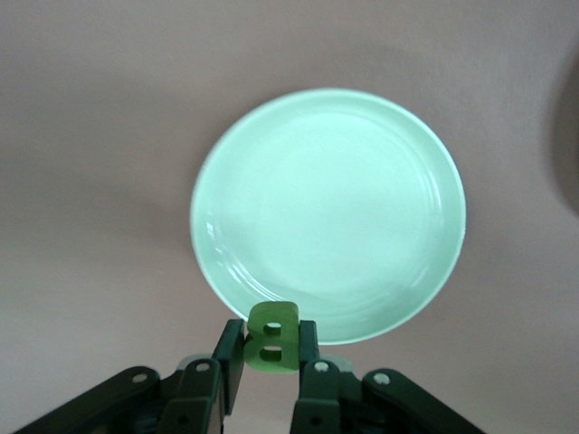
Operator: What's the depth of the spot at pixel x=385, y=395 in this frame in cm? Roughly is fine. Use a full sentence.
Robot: The z-distance from the camera to the spot at pixel x=385, y=395 is 10 cm.
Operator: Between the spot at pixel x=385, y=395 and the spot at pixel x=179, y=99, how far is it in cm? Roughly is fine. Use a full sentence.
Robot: The vector from the spot at pixel x=179, y=99 to the spot at pixel x=385, y=395 has a length of 23 cm.
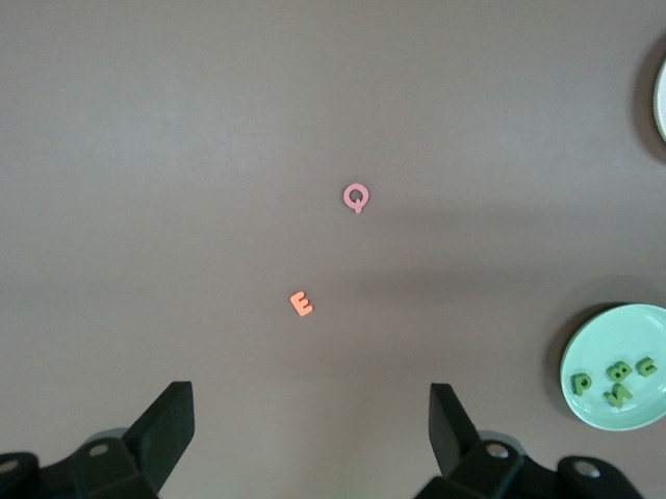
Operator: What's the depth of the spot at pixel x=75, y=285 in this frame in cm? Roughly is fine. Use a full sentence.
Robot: The z-distance from the camera to the spot at pixel x=75, y=285 is 55 cm.
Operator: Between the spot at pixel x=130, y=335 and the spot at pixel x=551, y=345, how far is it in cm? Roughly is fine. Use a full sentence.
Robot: The vector from the spot at pixel x=551, y=345 to the spot at pixel x=130, y=335 has a length of 61 cm.
